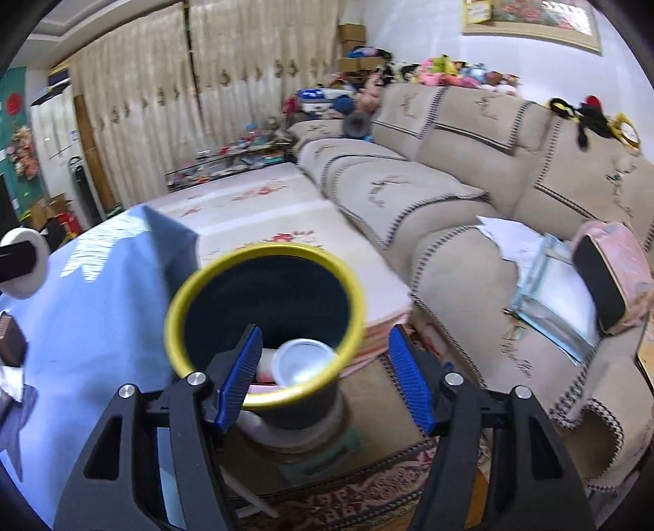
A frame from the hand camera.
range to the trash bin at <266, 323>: 0.393 metres.
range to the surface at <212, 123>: 2.162 metres.
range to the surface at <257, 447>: 0.386 metres.
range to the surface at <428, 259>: 0.707 metres.
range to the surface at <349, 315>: 0.275 metres.
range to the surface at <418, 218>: 0.801 metres.
